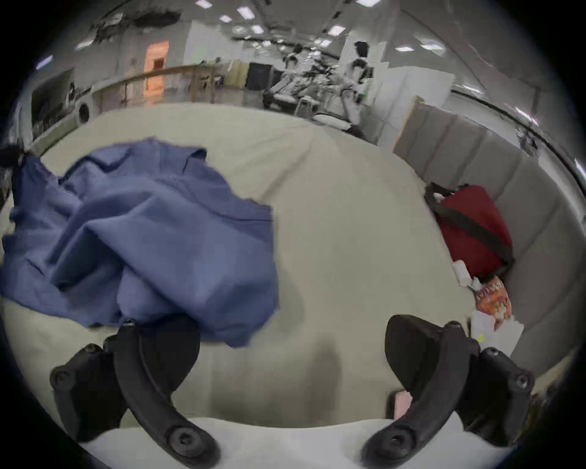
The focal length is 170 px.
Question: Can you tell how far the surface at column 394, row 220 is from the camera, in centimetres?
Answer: 27.7

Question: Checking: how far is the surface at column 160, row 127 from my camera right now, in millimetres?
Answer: 333

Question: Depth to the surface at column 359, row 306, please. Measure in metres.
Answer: 0.152

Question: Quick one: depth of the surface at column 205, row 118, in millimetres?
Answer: 435

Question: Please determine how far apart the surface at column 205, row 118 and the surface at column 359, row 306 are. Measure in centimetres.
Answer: 63.8

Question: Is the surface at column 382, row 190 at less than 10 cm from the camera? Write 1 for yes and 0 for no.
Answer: 0

